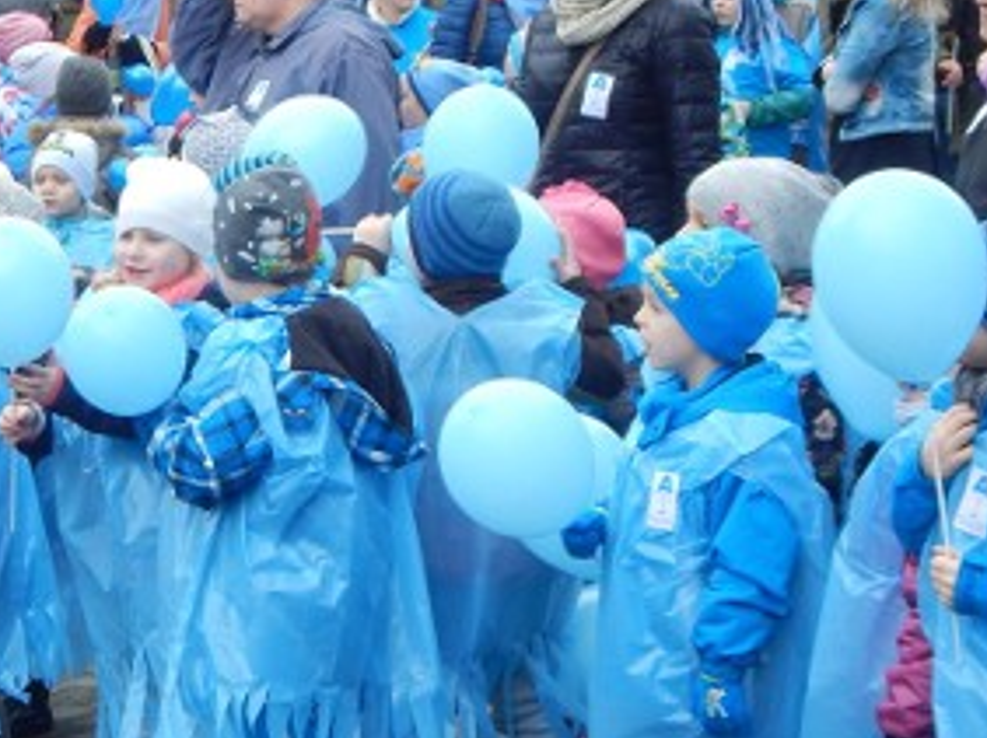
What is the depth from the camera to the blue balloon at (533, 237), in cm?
641.4
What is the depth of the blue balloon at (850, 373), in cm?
545.7
